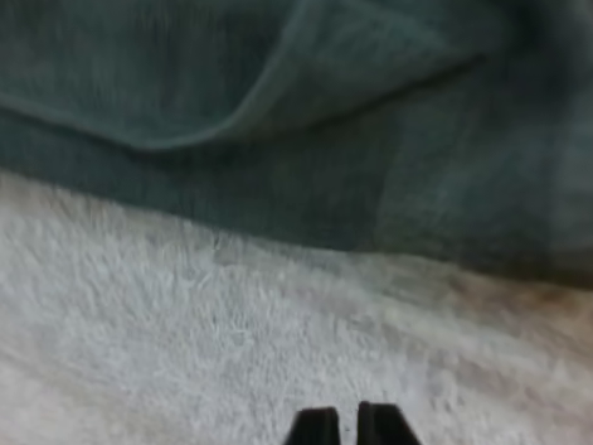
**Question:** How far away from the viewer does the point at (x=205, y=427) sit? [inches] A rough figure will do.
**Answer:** 11 inches

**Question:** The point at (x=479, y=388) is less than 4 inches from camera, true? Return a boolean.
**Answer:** false

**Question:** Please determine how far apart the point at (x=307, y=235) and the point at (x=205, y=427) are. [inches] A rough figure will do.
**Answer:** 3 inches

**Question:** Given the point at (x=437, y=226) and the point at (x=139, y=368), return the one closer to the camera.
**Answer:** the point at (x=437, y=226)

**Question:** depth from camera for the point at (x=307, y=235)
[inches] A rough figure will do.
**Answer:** 10 inches

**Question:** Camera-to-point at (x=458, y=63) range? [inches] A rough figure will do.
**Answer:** 9 inches

